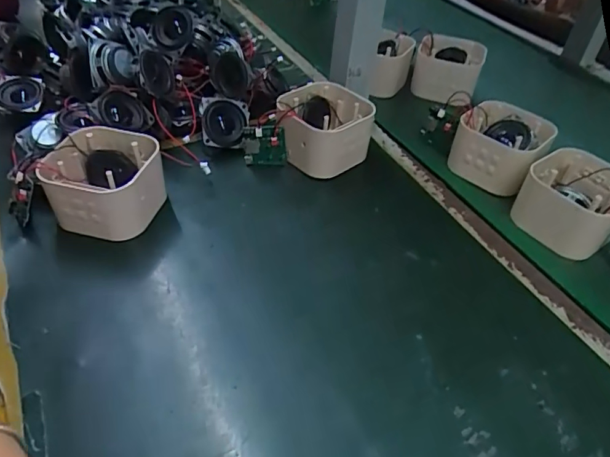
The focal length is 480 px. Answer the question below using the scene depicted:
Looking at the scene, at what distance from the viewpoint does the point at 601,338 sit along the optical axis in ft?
1.28

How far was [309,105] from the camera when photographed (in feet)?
1.66

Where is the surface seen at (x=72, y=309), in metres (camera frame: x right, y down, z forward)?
(-0.185, 0.064, 0.385)

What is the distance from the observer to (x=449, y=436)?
324mm

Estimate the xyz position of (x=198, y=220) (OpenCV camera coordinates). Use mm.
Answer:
(-102, -7, 461)

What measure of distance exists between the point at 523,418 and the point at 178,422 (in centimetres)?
23.6

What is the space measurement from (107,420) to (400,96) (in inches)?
21.93

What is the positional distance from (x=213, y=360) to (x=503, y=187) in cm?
35.0

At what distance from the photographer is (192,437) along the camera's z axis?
1.039ft

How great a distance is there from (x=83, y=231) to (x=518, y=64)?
32.23 inches

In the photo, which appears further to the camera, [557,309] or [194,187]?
[194,187]

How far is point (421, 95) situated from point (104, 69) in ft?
1.38

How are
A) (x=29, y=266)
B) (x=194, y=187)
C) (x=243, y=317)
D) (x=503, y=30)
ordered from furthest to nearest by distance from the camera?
(x=503, y=30)
(x=194, y=187)
(x=29, y=266)
(x=243, y=317)

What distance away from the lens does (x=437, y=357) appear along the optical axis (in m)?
0.37

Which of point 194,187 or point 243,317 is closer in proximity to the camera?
point 243,317

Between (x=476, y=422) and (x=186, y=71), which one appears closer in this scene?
(x=476, y=422)

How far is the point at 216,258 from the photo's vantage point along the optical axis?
428 mm

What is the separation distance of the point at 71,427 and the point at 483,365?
29.2 cm

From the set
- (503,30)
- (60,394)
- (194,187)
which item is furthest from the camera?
(503,30)

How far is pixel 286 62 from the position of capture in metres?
0.66

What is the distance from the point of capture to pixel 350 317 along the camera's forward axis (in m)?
0.39

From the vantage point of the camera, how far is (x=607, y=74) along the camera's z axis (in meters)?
0.77

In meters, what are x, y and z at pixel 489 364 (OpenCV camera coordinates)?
(0.140, 0.103, 0.366)
